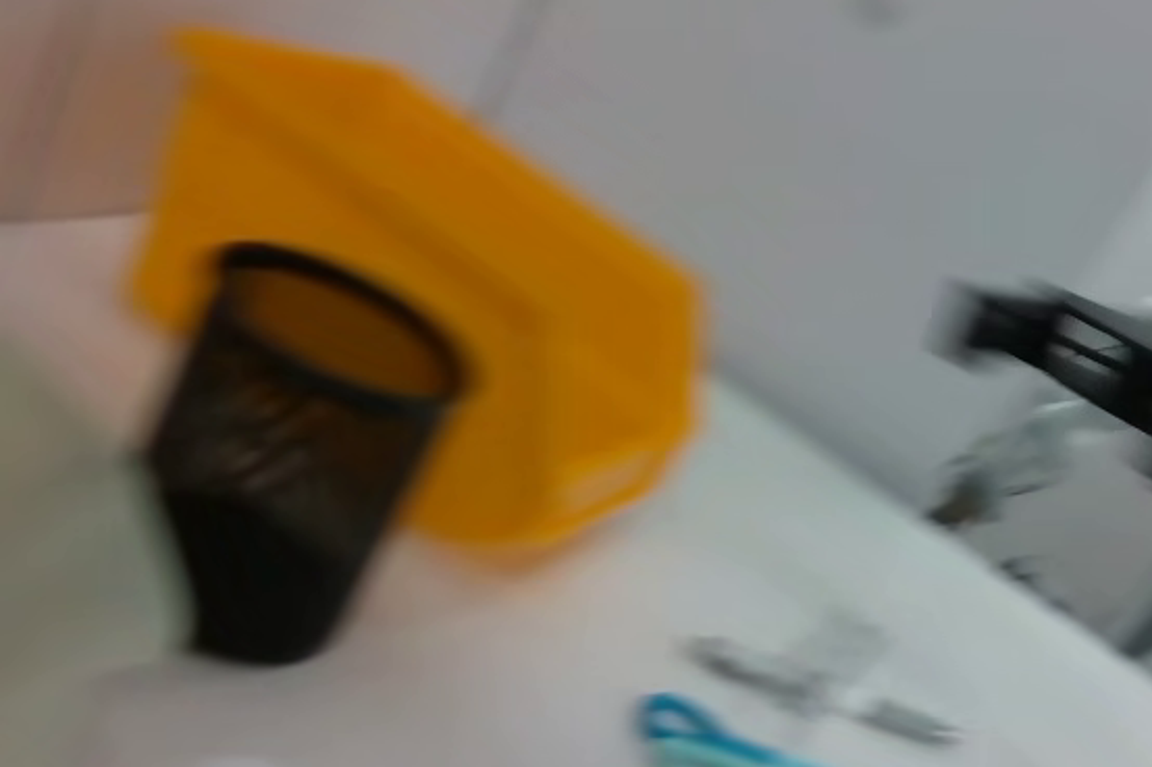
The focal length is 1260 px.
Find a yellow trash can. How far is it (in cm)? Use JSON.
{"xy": [317, 152], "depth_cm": 45.8}
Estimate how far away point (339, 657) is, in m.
0.408
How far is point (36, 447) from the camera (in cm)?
34.8
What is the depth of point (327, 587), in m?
0.382
